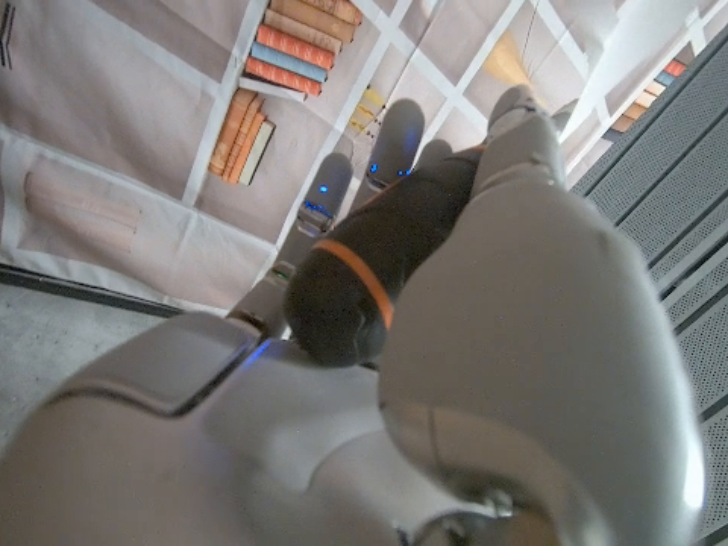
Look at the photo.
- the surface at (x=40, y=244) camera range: 535 mm
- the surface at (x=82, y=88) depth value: 445 mm
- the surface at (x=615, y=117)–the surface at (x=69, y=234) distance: 963 mm
